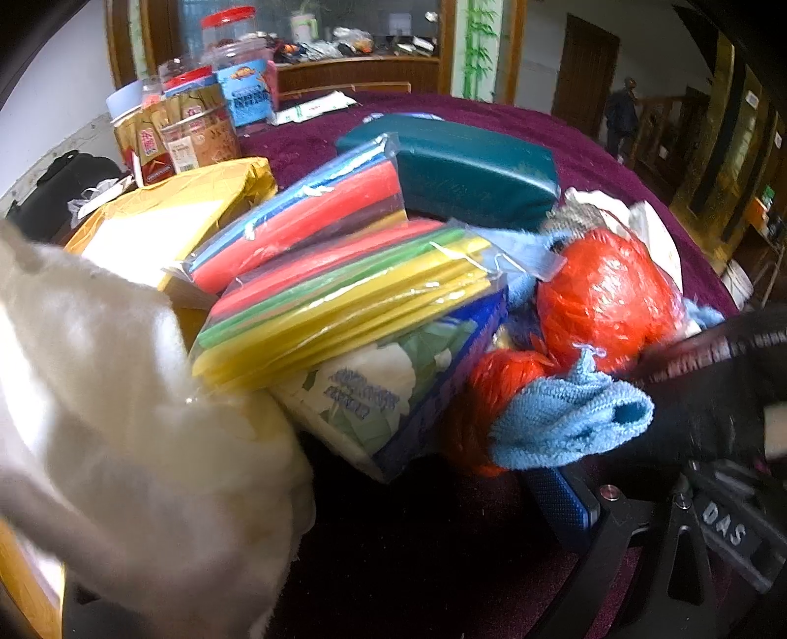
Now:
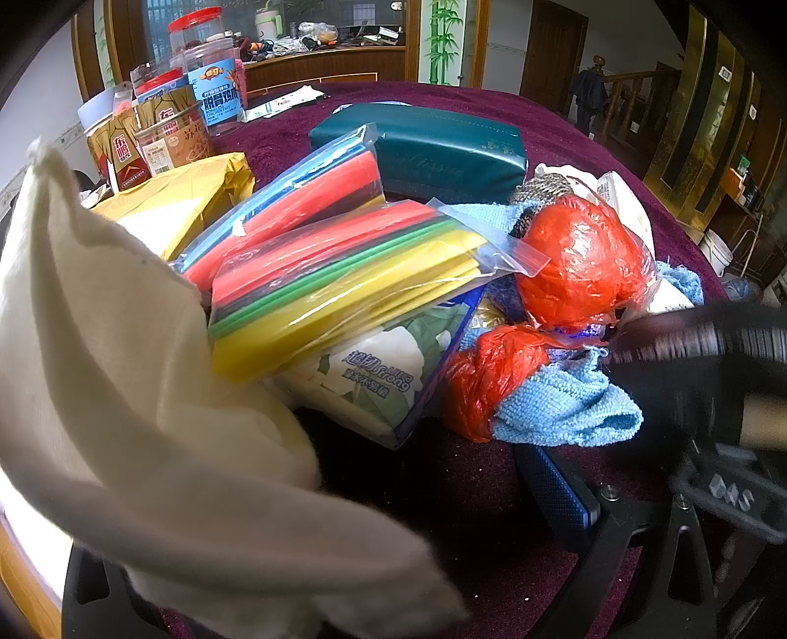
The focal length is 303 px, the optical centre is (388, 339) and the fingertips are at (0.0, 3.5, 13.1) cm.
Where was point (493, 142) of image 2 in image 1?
[523, 164]
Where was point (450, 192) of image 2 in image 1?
[478, 216]
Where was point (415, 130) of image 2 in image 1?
[446, 147]
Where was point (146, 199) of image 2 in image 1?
[167, 197]
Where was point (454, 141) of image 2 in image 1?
[484, 161]
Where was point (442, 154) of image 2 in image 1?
[471, 174]
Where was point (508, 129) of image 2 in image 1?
[539, 150]
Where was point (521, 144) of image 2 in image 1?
[552, 167]
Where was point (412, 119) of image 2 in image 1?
[443, 134]
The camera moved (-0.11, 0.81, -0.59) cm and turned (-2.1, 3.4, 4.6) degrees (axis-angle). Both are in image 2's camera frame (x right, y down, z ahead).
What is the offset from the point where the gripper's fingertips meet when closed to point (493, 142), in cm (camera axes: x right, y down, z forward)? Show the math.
Same point in image 1: (523, 164)
Lens distortion: too large to triangulate
Estimated depth ≈ 15.8 cm
Right of the camera ≈ 6.8 cm
Down from the camera ≈ -12.8 cm
From the fingertips = (right, down, depth) - fingertips = (6.8, -12.8, 15.8) - (0.0, 3.5, 13.1) = (6.8, -16.3, 2.7) cm
Would closing now pinch that exact spot? no
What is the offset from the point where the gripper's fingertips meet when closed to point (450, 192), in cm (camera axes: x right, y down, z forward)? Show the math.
Same point in image 1: (478, 216)
Lens distortion: too large to triangulate
Estimated depth ≈ 18.2 cm
Right of the camera ≈ 4.1 cm
Down from the camera ≈ -9.7 cm
From the fingertips = (right, down, depth) - fingertips = (4.1, -9.7, 18.2) - (0.0, 3.5, 13.1) = (4.1, -13.2, 5.1) cm
Would closing now pinch that exact spot? no
